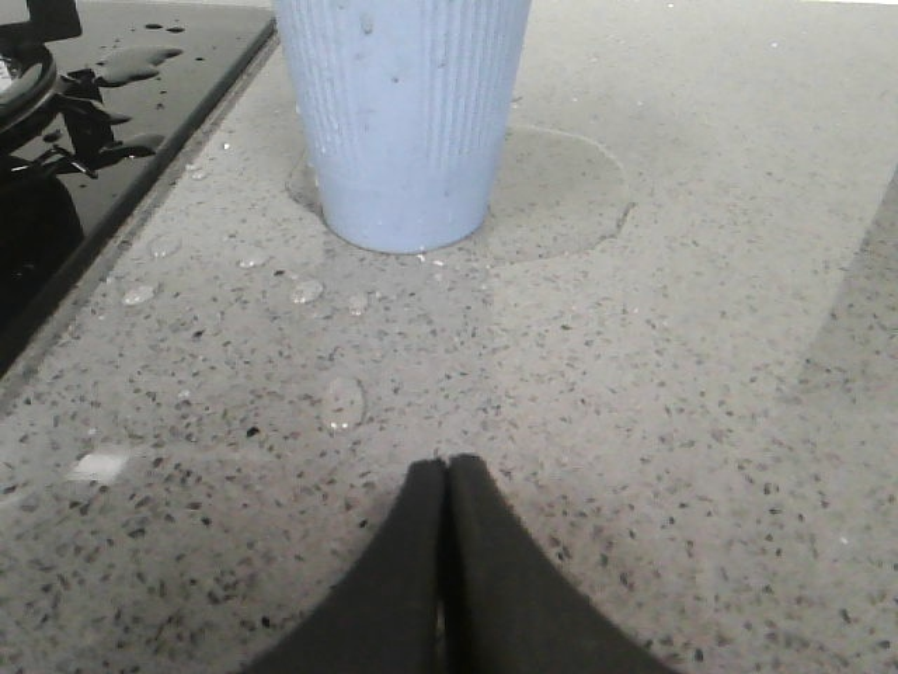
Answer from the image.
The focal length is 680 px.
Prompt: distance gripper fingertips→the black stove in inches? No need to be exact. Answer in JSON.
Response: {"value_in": 11}

